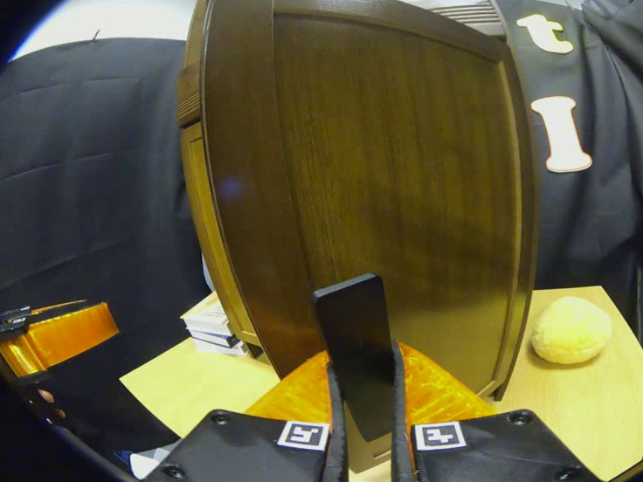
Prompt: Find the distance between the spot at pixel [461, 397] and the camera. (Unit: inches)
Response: Roughly 3 in.

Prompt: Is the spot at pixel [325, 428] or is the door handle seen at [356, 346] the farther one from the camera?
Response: The door handle seen at [356, 346].

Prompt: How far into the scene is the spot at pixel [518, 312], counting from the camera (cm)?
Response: Roughly 20 cm.

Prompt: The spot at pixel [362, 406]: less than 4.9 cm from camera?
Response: No.

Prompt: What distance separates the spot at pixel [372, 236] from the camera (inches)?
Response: Roughly 5 in.

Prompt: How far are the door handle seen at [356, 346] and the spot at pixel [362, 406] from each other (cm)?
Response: Roughly 4 cm.

